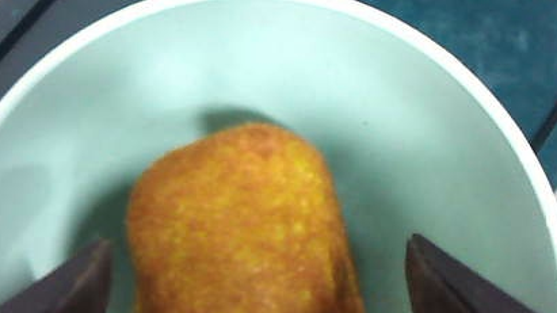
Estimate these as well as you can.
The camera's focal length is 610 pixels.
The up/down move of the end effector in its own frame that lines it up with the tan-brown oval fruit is 7 millimeters down.
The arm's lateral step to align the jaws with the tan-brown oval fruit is 4 millimeters to the left.
